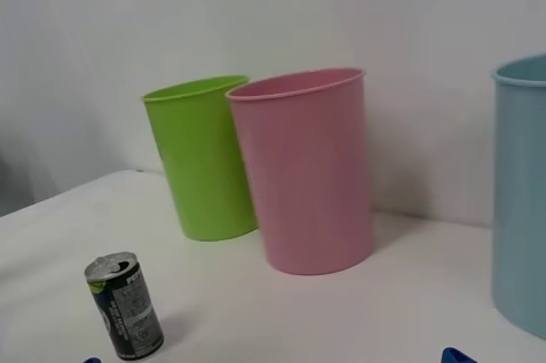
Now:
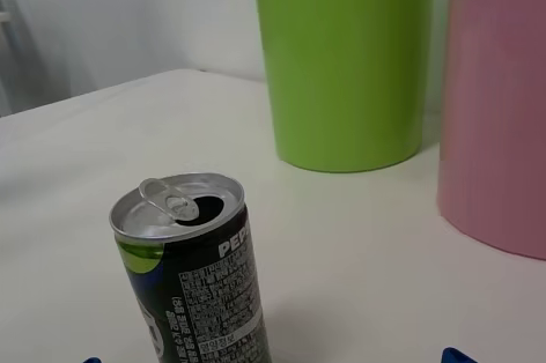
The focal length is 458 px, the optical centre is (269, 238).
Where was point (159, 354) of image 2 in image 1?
[108, 331]
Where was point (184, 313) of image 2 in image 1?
[116, 307]
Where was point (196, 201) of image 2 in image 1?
[118, 264]
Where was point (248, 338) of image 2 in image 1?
[145, 318]
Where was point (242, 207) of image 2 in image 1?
[136, 263]
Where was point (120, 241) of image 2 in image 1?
[89, 281]
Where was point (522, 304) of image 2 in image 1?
[286, 297]
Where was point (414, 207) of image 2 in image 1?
[253, 256]
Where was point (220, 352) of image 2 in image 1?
[133, 324]
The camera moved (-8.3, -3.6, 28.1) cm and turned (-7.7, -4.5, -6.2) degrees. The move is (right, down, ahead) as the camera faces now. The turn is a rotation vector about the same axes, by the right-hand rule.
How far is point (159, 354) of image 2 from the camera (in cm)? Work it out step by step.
Match in image 1: (108, 331)
Lens distortion: small
Corrected for the turn = (108, 331) rotated by (7.7, 4.5, 6.2) degrees = (144, 252)
Disparity in y = 252 - 354 = -102 px
Pixels from centre = 252 - 238 = 14 px
Depth = (focal length * move down - pixels from centre * move ahead) / disparity = (458 * (-3.6) - 14 * 28.1) / (-102) = (-1648.8 - 393.4) / (-102) = -2042.2 / (-102) = 20.0 cm
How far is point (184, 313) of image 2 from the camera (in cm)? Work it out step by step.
Match in image 1: (116, 307)
Lens distortion: small
Corrected for the turn = (116, 307) rotated by (7.7, 4.5, 6.2) degrees = (153, 230)
Disparity in y = 230 - 313 = -83 px
Pixels from centre = 230 - 238 = -8 px
Depth = (focal length * move down - pixels from centre * move ahead) / disparity = (458 * (-3.6) - (-8) * 28.1) / (-83) = (-1648.8 - (-224.8)) / (-83) = -1424 / (-83) = 17.2 cm
